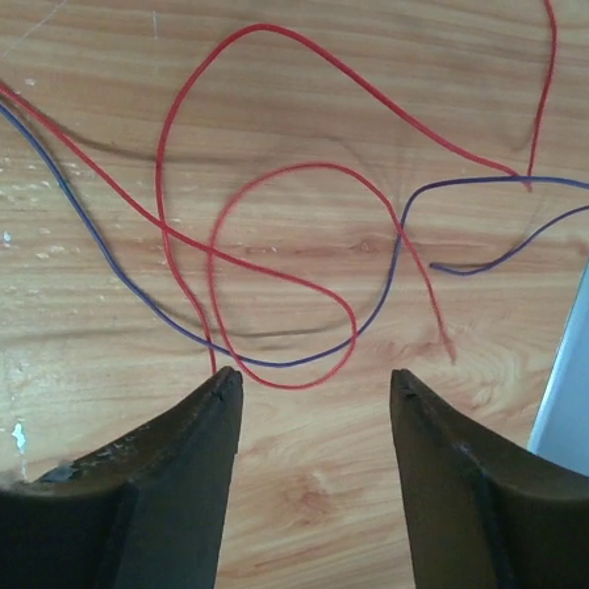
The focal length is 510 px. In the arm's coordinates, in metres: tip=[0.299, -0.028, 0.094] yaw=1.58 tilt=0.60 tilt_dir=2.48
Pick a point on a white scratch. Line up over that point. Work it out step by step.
White scratch: pixel (11, 46)
Spot straight below the gripper: (231, 291)
Offset right in the picture ≈ -0.063 m
Offset up in the picture ≈ 0.090 m
Picture right, in the arm's axes = (cos(yaw), sin(yaw)) = (cos(1.58), sin(1.58)) = (-0.009, 1.000)
Picture up, in the arm's axes = (-sin(yaw), cos(yaw)) = (-1.000, -0.009)
Move = offset right × picture right + offset up × picture up = -0.063 × (-0.009, 1.000) + 0.090 × (-1.000, -0.009) = (-0.089, -0.064) m
Goal = tip + move = (0.299, -0.028) + (-0.089, -0.064) = (0.210, -0.092) m
Distance to move = √((-0.089)² + (-0.064)²) = 0.110 m
Lined up to begin with (within 0.02 m)? 0.110 ≥ 0.02, so no
